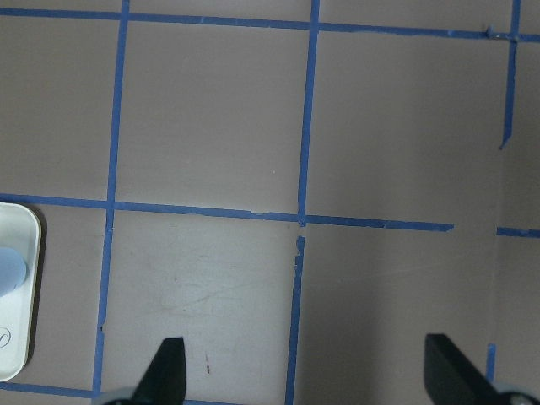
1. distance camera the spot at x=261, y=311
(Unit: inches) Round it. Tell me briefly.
Somewhere near 19 inches.
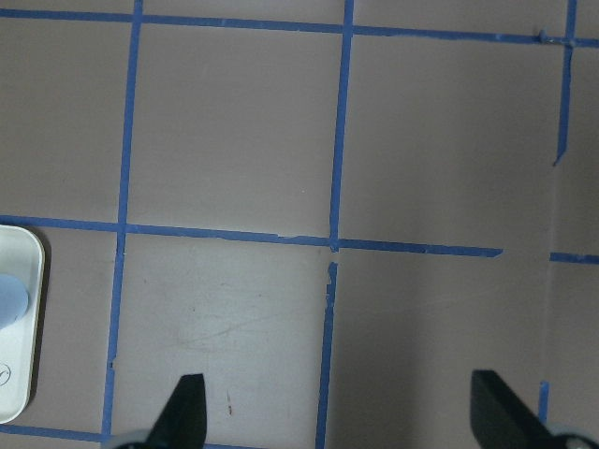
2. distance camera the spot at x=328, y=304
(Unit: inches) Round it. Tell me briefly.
Somewhere near 19 inches.
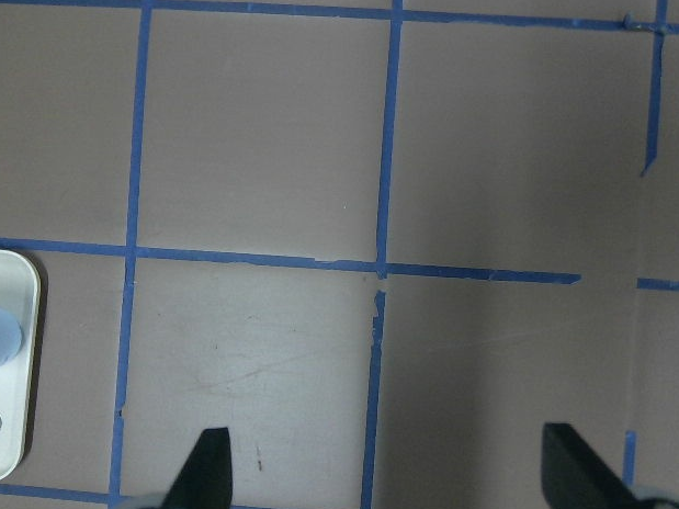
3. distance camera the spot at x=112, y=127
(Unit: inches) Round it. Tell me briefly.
Somewhere near 19 inches.
